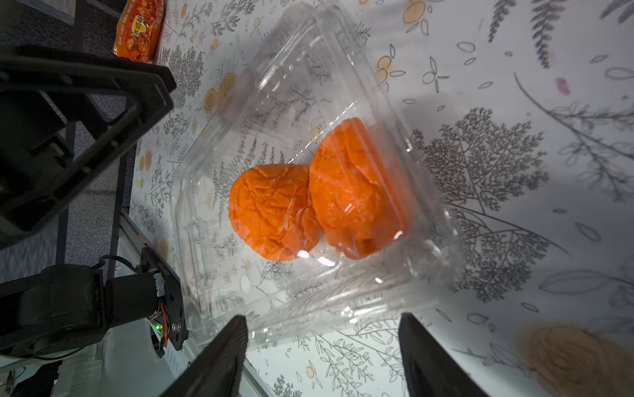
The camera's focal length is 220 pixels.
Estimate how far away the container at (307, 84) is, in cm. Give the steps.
Actual span ≈ 25.2 cm
Edge pixels: (268, 36), (332, 326)
Apparent span = √((332 - 268)² + (326 - 36)²) = 297 px
Distance from the camera = focal length × actual span / apparent span = 220 × 25.2 / 297 = 18.7 cm
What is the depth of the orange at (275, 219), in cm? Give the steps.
Actual span ≈ 5.7 cm
Edge pixels: (263, 165), (284, 260)
Apparent span = √((284 - 263)² + (260 - 165)²) = 97 px
Distance from the camera = focal length × actual span / apparent span = 220 × 5.7 / 97 = 12.9 cm
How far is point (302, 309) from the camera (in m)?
0.180
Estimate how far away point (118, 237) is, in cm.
54.7
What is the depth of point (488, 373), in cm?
10.8
